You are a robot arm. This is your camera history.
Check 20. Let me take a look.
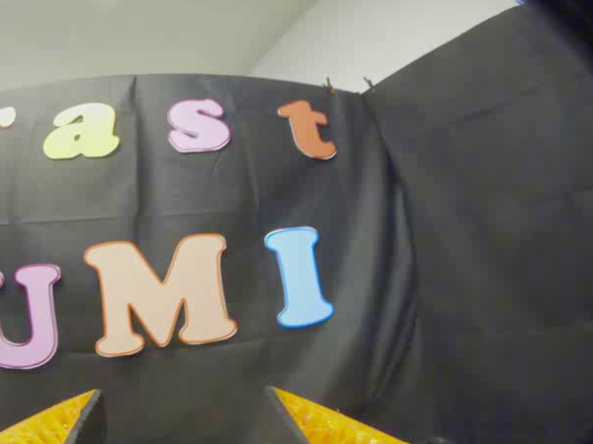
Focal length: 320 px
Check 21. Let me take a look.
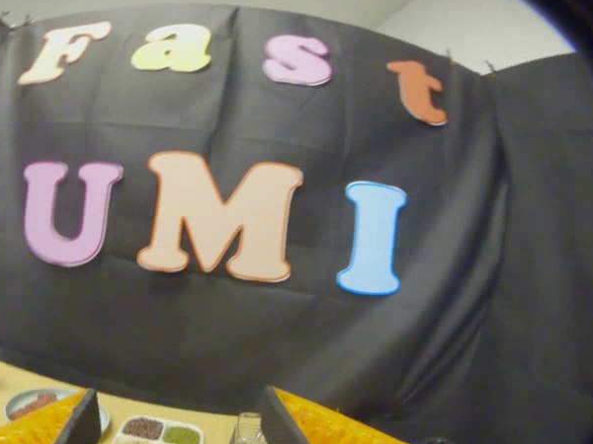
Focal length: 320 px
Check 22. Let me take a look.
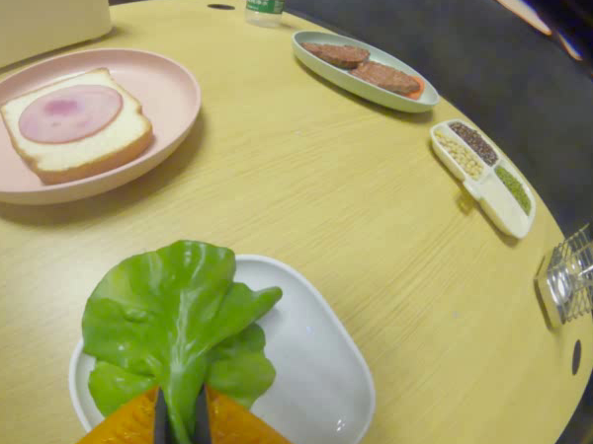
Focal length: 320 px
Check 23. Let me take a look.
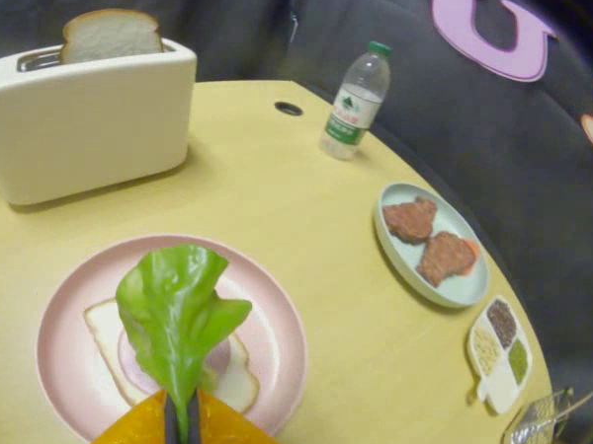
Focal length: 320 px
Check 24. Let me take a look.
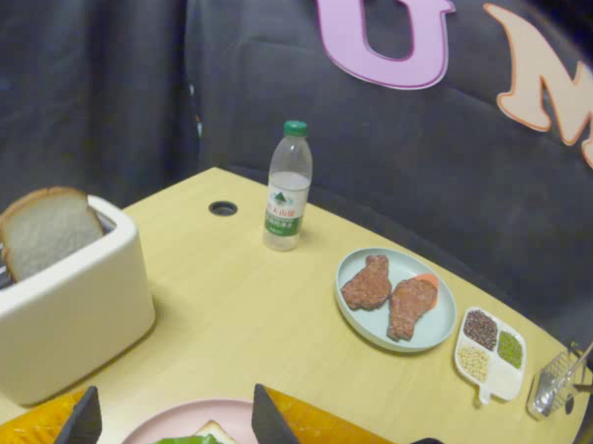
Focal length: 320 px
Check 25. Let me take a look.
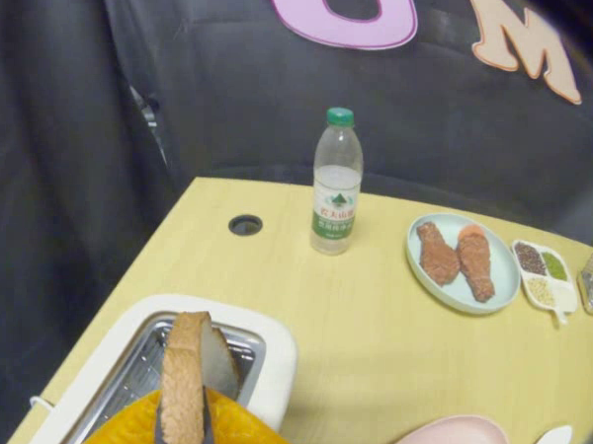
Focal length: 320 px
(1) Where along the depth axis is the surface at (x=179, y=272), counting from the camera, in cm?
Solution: 42 centimetres
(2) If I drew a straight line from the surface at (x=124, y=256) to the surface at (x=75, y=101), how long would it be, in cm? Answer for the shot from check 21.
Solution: 50 centimetres
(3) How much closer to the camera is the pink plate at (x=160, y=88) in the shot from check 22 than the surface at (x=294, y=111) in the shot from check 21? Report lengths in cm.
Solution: 50 centimetres
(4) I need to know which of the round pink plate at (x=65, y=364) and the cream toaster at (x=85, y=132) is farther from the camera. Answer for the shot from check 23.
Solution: the cream toaster
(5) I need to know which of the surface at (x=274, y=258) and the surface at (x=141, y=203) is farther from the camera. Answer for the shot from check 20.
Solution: the surface at (x=274, y=258)
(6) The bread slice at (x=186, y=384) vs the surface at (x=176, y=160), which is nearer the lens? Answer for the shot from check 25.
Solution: the bread slice at (x=186, y=384)
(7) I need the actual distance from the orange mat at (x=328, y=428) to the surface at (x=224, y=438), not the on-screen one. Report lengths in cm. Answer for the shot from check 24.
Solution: 21 centimetres
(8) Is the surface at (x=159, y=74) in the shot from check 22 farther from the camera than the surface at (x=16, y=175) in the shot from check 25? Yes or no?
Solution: no
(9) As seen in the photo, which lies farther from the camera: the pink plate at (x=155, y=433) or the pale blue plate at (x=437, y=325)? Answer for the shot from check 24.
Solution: the pale blue plate
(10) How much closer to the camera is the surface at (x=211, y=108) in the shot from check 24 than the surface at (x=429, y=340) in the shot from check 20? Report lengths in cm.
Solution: 17 centimetres
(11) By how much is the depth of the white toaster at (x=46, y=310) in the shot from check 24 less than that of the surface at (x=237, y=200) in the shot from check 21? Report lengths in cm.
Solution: 53 centimetres
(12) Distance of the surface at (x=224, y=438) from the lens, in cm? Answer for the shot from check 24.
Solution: 23 centimetres
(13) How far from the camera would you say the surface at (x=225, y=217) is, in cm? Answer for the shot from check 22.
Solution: 21 centimetres
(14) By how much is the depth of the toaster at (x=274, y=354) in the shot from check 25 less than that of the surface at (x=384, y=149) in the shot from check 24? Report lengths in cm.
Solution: 48 centimetres
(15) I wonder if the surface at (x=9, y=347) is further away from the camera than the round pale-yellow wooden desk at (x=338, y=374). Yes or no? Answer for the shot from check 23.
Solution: no
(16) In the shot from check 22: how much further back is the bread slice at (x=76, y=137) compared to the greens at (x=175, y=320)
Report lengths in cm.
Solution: 5 centimetres
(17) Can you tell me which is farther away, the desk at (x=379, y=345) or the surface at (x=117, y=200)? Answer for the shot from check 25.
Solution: the surface at (x=117, y=200)
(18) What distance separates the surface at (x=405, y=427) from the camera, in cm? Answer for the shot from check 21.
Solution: 71 centimetres
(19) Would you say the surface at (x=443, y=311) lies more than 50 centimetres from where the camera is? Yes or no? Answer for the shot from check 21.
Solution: yes
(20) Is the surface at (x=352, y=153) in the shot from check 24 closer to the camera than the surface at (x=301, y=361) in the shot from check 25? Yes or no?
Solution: no
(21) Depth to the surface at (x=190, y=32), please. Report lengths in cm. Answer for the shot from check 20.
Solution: 167 centimetres
